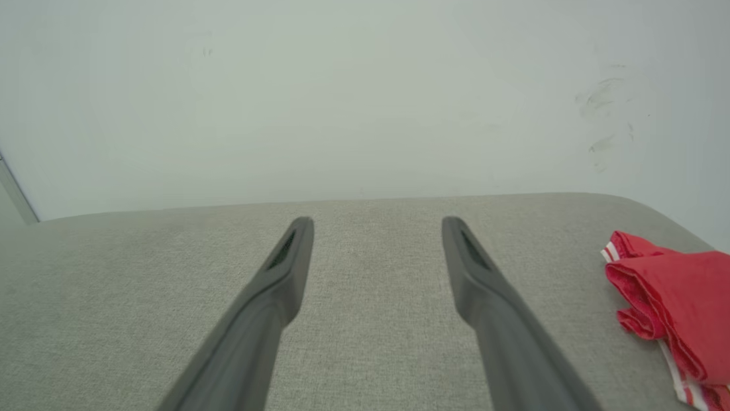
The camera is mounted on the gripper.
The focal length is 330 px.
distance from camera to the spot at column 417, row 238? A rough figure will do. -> Approximately 39 cm.
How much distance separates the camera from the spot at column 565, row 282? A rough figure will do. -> Approximately 30 cm.
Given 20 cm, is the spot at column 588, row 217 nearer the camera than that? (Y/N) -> N.
